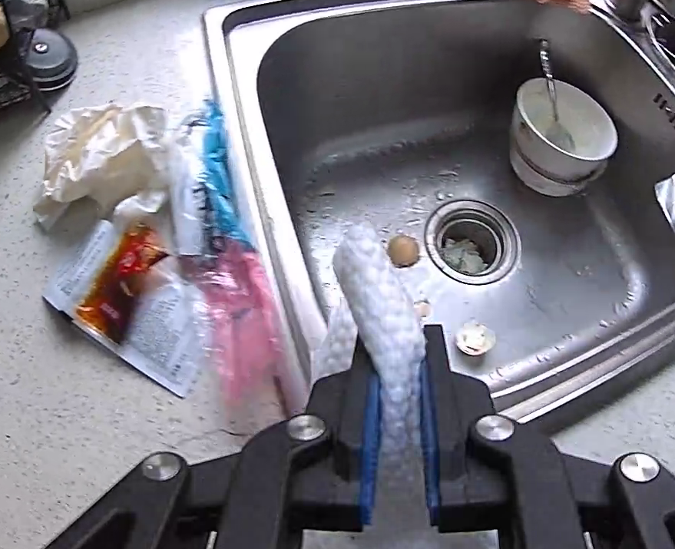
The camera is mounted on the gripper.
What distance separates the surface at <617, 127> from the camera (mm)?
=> 442 mm
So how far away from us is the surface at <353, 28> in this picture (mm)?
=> 390 mm
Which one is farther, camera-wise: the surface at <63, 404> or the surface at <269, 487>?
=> the surface at <63, 404>
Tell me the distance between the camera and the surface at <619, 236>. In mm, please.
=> 480 mm
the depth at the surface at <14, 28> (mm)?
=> 258 mm
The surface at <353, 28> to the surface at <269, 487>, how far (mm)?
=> 414 mm
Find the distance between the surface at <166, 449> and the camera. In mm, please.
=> 223 mm
